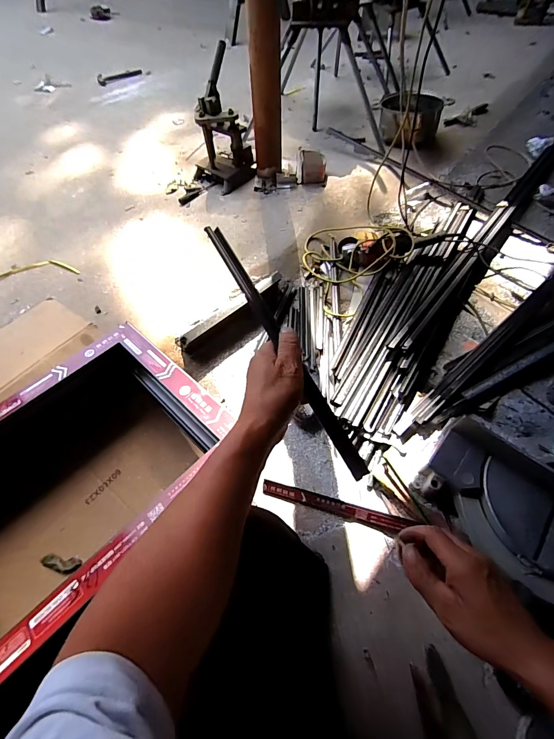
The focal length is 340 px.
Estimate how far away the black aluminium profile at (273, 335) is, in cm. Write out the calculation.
Opposite edges: (217, 228), (366, 475)
Actual size ≈ 36.1 cm
Size in pixels = √((366 − 217)² + (475 − 228)²) = 288 px
Depth = focal length × actual size / size in pixels = 340 × 36.1 / 288 = 42.6 cm
